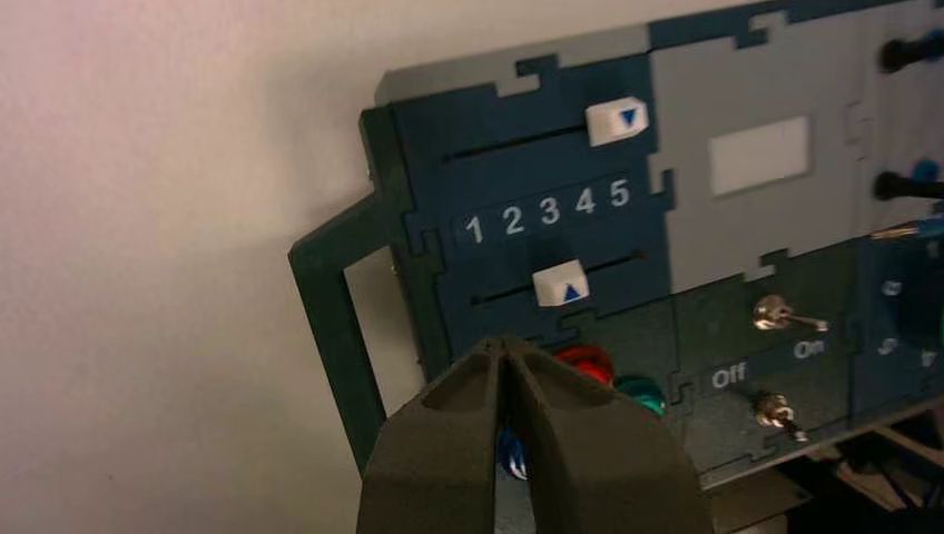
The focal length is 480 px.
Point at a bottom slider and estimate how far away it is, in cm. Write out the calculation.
Location: (561, 284)
Opposite edges: (536, 292), (586, 277)
Apparent size = sqrt((586 - 536)**2 + (292 - 277)**2) = 52 px
True size ~ 1.9 cm
Distance = focal length * true size / apparent size = 480 * 1.9 / 52 = 17.5 cm
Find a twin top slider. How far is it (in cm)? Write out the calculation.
Location: (617, 119)
Opposite edges: (588, 127), (647, 113)
Apparent size = sqrt((647 - 588)**2 + (127 - 113)**2) = 61 px
True size ~ 2.0 cm
Distance = focal length * true size / apparent size = 480 * 2.0 / 61 = 15.7 cm
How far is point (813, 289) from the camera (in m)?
0.225
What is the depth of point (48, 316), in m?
0.230
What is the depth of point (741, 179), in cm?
20.1
